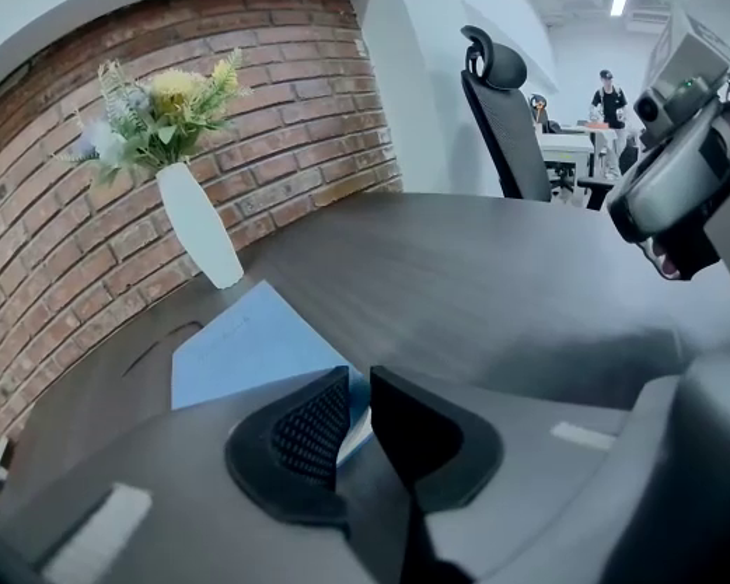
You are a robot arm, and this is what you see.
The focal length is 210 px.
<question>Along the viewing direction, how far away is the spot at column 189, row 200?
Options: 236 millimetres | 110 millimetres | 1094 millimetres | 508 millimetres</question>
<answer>236 millimetres</answer>
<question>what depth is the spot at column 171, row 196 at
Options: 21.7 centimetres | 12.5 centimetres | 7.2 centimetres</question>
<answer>21.7 centimetres</answer>
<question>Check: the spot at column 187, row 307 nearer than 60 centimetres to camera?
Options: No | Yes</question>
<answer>Yes</answer>
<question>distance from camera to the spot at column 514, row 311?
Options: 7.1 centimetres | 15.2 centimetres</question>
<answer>15.2 centimetres</answer>
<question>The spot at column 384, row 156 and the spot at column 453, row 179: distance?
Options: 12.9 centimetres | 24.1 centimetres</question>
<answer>24.1 centimetres</answer>
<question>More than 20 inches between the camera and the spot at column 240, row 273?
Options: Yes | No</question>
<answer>No</answer>
